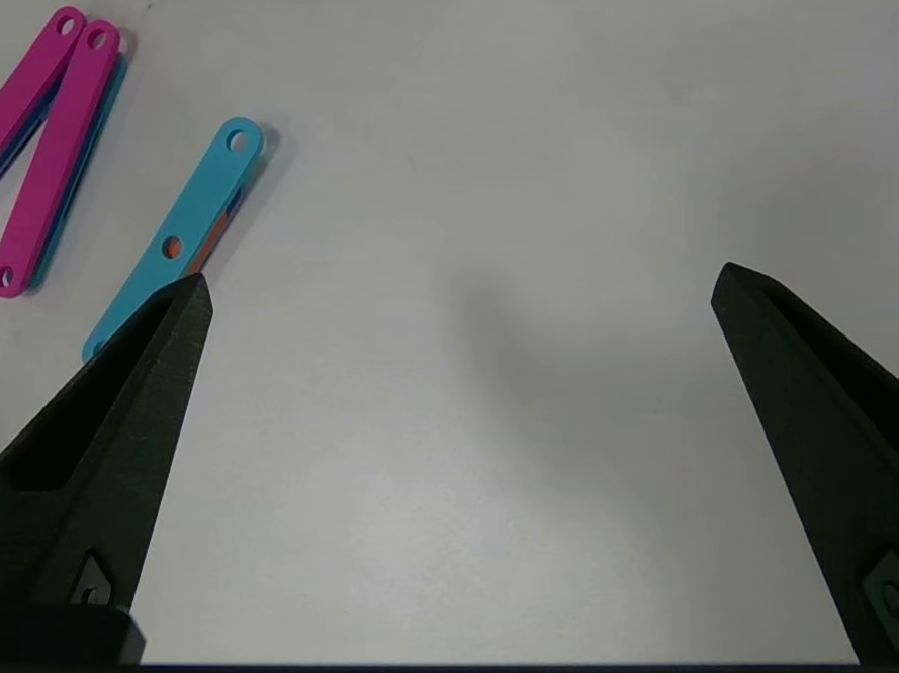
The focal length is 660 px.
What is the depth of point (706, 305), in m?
0.219
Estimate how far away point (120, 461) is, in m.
0.085
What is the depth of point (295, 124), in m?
0.270
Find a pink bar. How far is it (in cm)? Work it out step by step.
Position in the image: (89, 70)
Edges: (2, 296), (107, 22)
Size in pixels = √((107 − 2)² + (296 − 22)²) = 293 px
Real size ≈ 12.8 cm
Depth = focal length × real size ÷ size in pixels = 660 × 12.8 ÷ 293 = 28.8 cm
